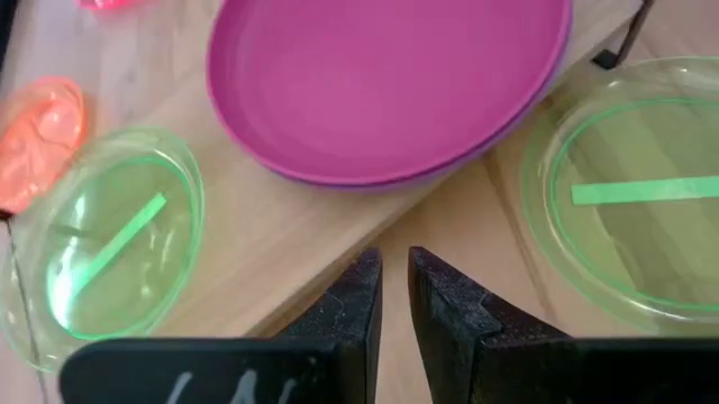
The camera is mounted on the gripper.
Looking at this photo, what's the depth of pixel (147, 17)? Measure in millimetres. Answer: 401 mm
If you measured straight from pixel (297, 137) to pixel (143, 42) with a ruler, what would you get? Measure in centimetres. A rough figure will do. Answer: 30 cm
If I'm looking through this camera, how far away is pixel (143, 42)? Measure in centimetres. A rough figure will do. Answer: 39 cm
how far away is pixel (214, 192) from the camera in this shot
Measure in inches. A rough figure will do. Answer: 9 in
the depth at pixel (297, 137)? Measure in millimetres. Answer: 203 mm
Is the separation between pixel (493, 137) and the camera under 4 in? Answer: no
